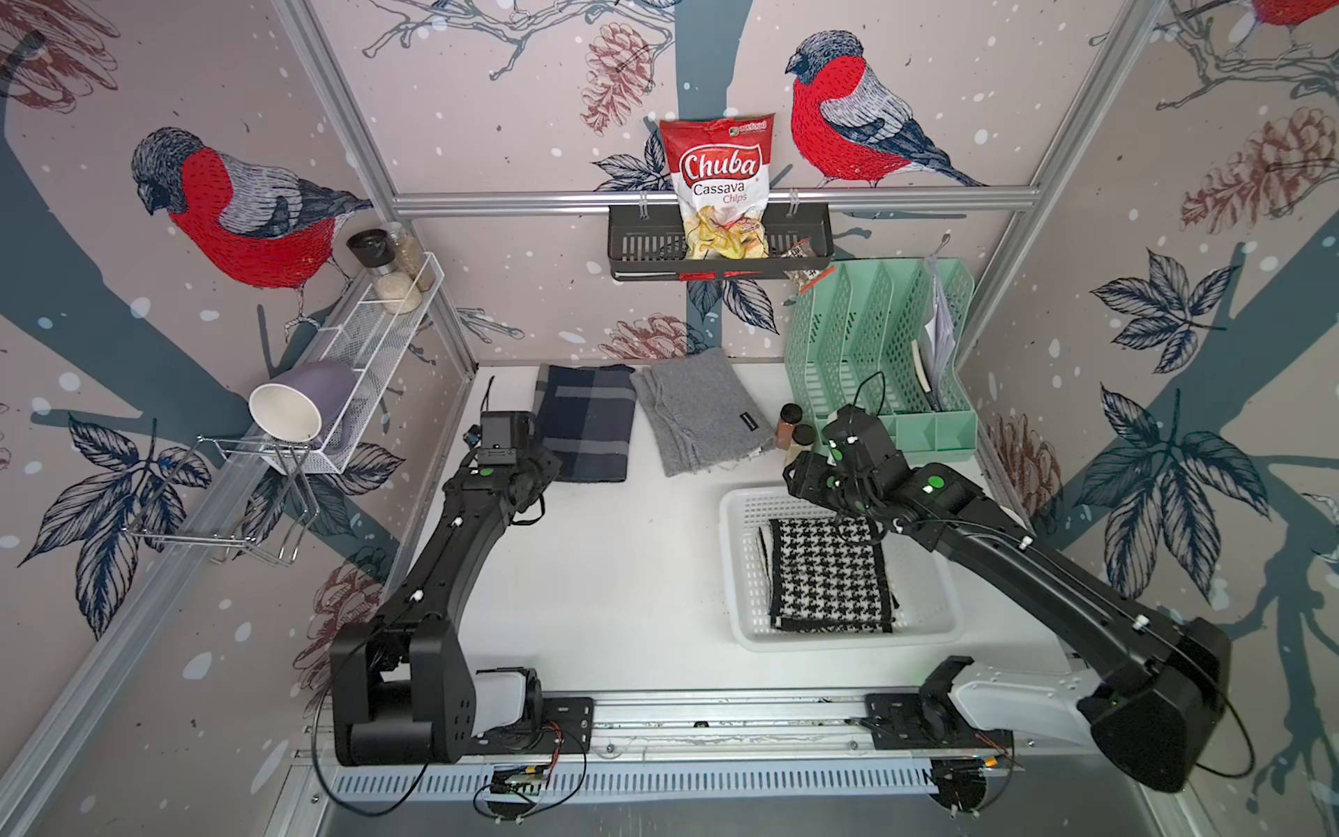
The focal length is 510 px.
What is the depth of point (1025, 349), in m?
1.010
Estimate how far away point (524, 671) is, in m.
0.666
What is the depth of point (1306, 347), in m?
0.556
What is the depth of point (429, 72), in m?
0.796
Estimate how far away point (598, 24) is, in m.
0.772
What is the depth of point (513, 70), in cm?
81.4
